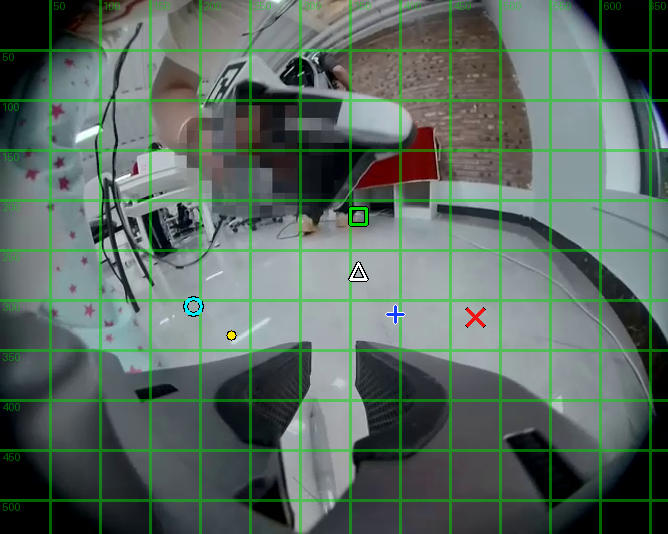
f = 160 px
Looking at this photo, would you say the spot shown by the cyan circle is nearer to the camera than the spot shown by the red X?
No.
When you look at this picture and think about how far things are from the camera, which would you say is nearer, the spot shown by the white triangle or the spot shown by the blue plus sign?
The spot shown by the blue plus sign.
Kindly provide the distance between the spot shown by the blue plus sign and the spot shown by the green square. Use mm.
1314 millimetres.
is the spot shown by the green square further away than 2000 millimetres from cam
No.
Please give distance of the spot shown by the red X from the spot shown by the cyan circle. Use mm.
747 millimetres.
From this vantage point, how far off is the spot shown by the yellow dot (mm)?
290 millimetres.
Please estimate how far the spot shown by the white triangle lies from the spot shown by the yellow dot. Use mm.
377 millimetres.
